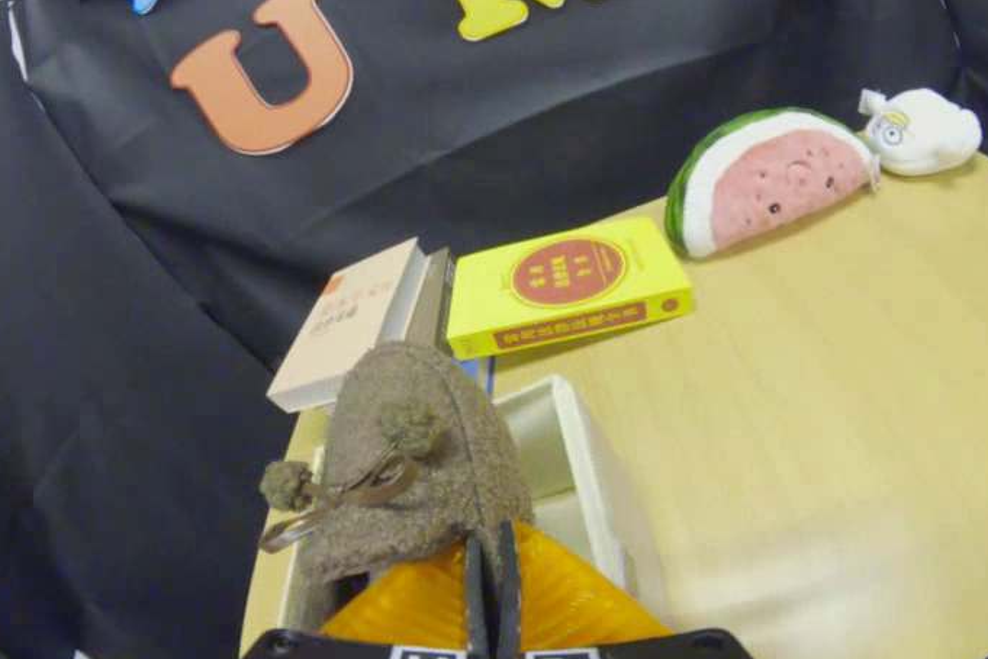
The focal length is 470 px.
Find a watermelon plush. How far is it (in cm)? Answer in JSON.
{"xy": [778, 163], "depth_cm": 45.8}
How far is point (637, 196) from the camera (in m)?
0.786
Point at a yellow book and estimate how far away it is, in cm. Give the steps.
Pixel: (578, 283)
Edge pixels: (448, 313), (677, 260)
Size in pixels = √((677 − 448)² + (313 − 260)²) = 235 px
Real size ≈ 27.3 cm
Distance = focal length × real size / size in pixels = 470 × 27.3 / 235 = 54.6 cm
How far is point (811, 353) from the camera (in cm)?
38.0
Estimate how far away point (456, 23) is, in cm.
58.2
